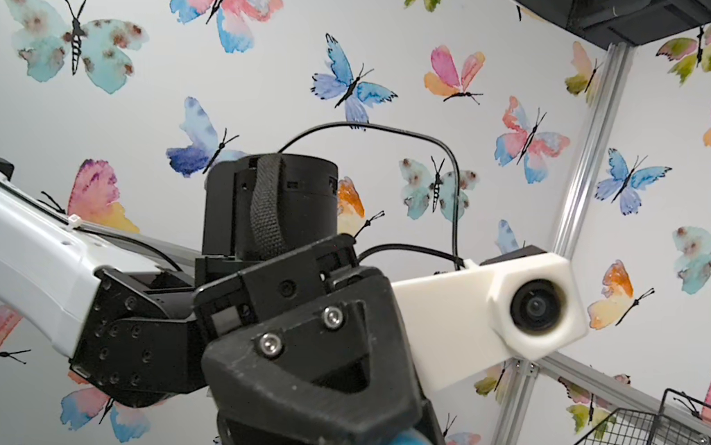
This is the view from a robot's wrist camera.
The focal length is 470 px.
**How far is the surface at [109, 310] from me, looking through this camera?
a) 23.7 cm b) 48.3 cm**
a

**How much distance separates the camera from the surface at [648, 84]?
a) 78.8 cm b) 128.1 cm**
a

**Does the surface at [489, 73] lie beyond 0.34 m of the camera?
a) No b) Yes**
b

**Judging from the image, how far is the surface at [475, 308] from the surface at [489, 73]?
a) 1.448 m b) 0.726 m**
b

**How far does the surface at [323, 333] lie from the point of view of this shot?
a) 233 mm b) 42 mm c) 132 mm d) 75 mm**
c

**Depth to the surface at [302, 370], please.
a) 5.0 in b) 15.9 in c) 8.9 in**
a

